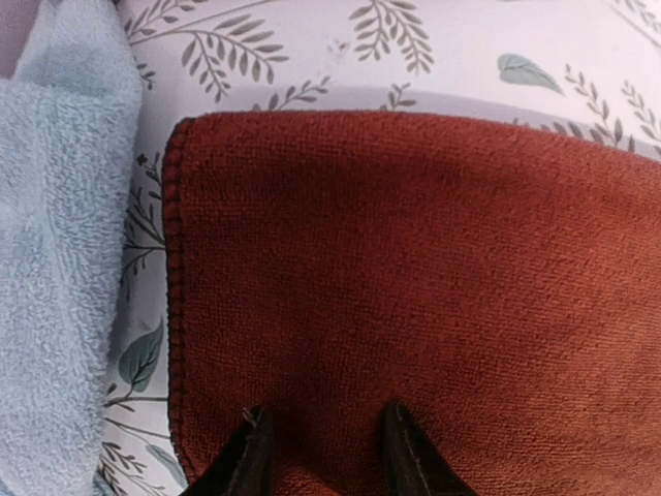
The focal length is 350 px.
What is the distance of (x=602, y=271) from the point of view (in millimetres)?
79

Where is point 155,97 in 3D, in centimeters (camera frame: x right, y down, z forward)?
(-6.0, -5.0, 10.5)

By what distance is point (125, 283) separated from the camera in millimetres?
107

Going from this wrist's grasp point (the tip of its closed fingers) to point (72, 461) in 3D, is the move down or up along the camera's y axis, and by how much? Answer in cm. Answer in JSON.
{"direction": "down", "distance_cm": 1.7}

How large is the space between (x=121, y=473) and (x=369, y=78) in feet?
0.587

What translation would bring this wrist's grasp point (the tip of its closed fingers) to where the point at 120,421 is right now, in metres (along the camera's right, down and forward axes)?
(-0.081, 0.018, 0.016)

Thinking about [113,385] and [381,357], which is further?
[113,385]

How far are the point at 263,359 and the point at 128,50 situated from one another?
115 mm

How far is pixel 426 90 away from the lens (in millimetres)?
93

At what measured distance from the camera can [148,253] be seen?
0.106m

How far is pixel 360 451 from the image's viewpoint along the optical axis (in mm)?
88

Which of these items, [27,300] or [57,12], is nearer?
[27,300]

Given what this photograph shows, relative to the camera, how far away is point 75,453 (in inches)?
3.04

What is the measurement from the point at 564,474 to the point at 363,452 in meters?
0.070

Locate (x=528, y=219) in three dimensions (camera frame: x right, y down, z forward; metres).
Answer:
(0.053, -0.006, 0.082)

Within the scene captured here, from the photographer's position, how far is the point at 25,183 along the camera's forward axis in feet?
0.264

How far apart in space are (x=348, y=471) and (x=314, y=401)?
1.01 inches

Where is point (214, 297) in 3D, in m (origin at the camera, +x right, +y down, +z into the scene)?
(-0.031, 0.015, 0.093)

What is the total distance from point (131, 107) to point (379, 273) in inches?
3.34

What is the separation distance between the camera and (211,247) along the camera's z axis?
0.304ft

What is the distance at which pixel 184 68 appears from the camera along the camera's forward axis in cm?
10.4

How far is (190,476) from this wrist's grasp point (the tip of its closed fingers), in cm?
5.4

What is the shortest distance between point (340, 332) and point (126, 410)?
9.2 centimetres

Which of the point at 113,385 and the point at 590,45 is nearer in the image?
the point at 590,45

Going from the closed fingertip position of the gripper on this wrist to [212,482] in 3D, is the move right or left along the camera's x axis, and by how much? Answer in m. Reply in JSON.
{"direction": "left", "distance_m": 0.023}
